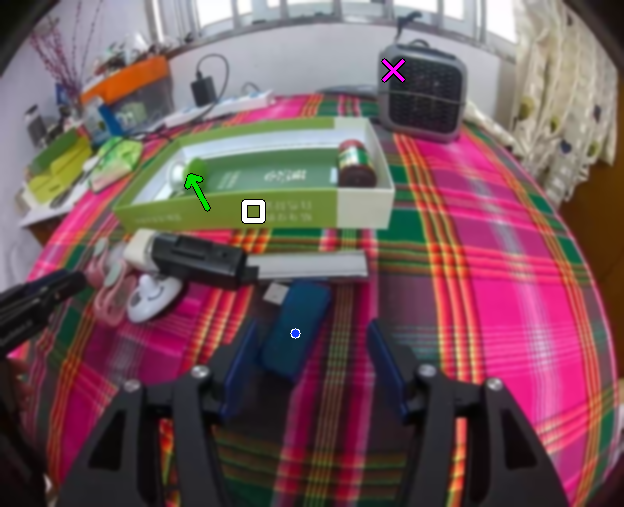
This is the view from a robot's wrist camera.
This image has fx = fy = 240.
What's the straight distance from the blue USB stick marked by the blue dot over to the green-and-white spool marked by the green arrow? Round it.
Around 0.18m, point to point.

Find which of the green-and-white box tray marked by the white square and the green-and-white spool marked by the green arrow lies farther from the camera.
The green-and-white spool, I'd say.

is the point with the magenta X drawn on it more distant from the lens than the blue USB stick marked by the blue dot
yes

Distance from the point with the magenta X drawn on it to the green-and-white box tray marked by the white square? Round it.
About 0.24m apart.

